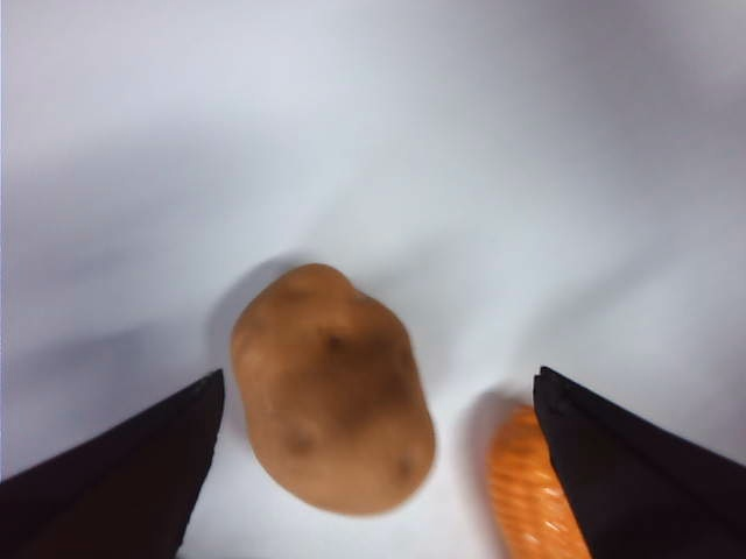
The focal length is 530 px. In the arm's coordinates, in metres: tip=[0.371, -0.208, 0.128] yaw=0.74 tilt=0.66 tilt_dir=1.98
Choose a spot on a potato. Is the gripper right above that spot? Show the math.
Potato: at (333, 390)
Spot straight below the gripper: (352, 394)
Error right in the picture ≈ -0.006 m
Error up in the picture ≈ 0.001 m
Picture right, in the arm's axes = (cos(yaw), sin(yaw)) = (cos(0.74), sin(0.74)) = (0.738, 0.674)
Picture up, in the arm's axes = (-sin(yaw), cos(yaw)) = (-0.674, 0.738)
Move = error right · picture right + error up · picture up = -0.006 · (0.738, 0.674) + 0.001 · (-0.674, 0.738) = (-0.005, -0.003) m
Goal = tip + move = (0.371, -0.208) + (-0.005, -0.003) = (0.366, -0.211) m
Distance to move = √((-0.005)² + (-0.003)²) = 0.006 m
Lined up (within 0.02 m)? 0.006 < 0.02, so yes
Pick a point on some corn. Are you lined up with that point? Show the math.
Corn: at (530, 496)
Spot straight below the gripper: (352, 394)
Error right in the picture ≈ 0.070 m
Error up in the picture ≈ -0.034 m
Picture right, in the arm's axes = (cos(yaw), sin(yaw)) = (cos(0.74), sin(0.74)) = (0.738, 0.674)
Picture up, in the arm's axes = (-sin(yaw), cos(yaw)) = (-0.674, 0.738)
Move = error right · picture right + error up · picture up = 0.070 · (0.738, 0.674) + (-0.034) · (-0.674, 0.738) = (0.075, 0.022) m
Goal = tip + move = (0.371, -0.208) + (0.075, 0.022) = (0.446, -0.186) m
Distance to move = √(0.075² + 0.022²) = 0.078 m
Lined up (within 0.02 m)? 0.078 ≥ 0.02, so no
